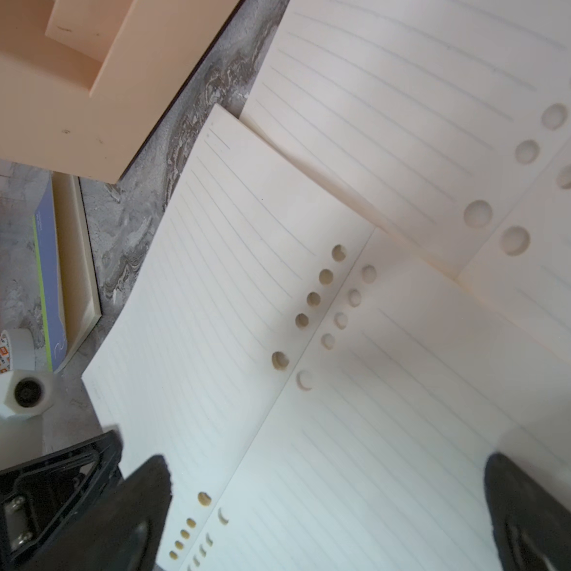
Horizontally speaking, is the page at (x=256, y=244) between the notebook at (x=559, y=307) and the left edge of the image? Yes
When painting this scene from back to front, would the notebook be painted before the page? No
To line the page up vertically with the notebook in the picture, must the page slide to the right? Yes
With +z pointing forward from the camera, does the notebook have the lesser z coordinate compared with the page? Yes
